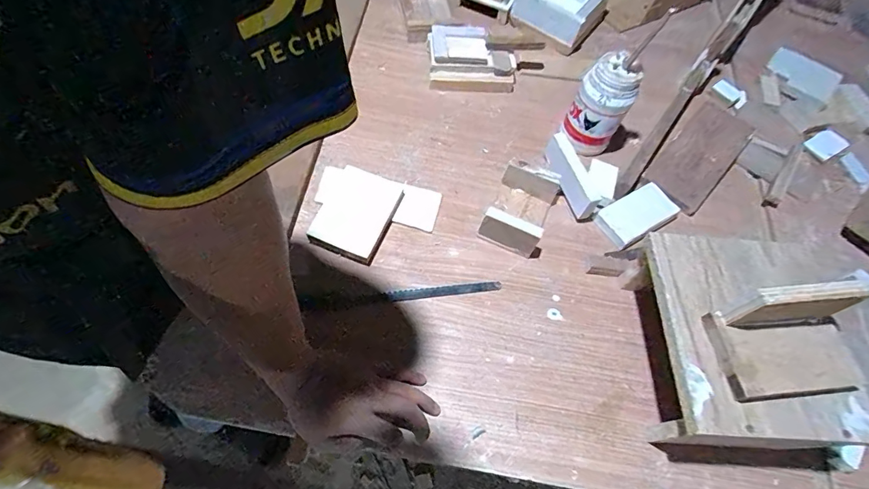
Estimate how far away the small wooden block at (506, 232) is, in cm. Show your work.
Endpoints: (481, 220), (537, 245)
Real size ~ 8.2 cm
Size in pixels = sqrt((537 - 481)**2 + (245 - 220)**2) = 61 px
Focal length ~ 440 px
Depth = focal length * real size / size in pixels = 440 * 8.2 / 61 = 59.1 cm
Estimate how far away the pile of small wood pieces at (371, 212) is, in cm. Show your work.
Endpoints: (316, 194), (432, 230)
Real size ~ 16.8 cm
Size in pixels = sqrt((432 - 316)**2 + (230 - 194)**2) = 121 px
Depth = focal length * real size / size in pixels = 440 * 16.8 / 121 = 61.1 cm
